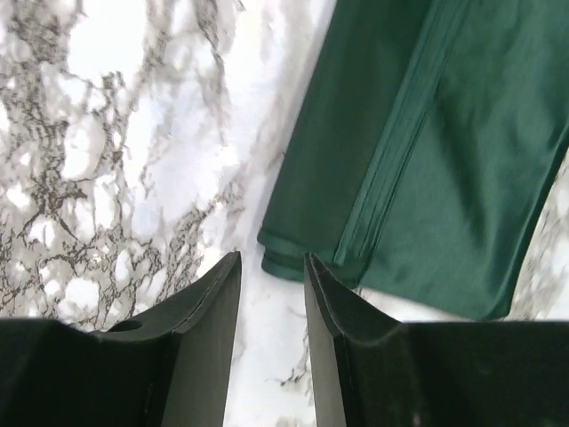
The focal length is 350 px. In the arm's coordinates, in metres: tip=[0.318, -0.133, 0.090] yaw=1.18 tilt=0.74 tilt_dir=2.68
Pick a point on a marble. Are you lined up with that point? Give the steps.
Marble: pixel (148, 111)
Where the gripper would land if it went straight down: (270, 235)
Error right in the image ≈ -0.070 m
Error up in the image ≈ 0.073 m
Image right, in the arm's axes = (cos(yaw), sin(yaw)) = (cos(1.18), sin(1.18)) = (0.381, 0.925)
Image up, in the arm's axes = (-sin(yaw), cos(yaw)) = (-0.925, 0.381)
Move = error right × image right + error up × image up = -0.070 × (0.381, 0.925) + 0.073 × (-0.925, 0.381) = (-0.094, -0.037) m
New position = tip + move = (0.318, -0.133) + (-0.094, -0.037) = (0.224, -0.170) m
Distance to move = √((-0.094)² + (-0.037)²) = 0.101 m
Lined up (within 0.02 m)? 0.101 ≥ 0.02, so no
